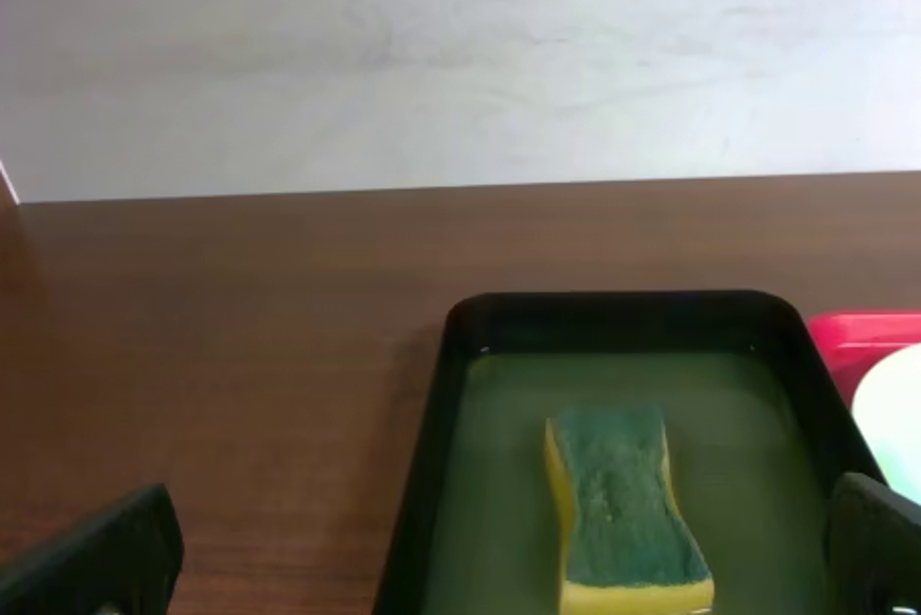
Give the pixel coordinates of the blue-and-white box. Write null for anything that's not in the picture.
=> null
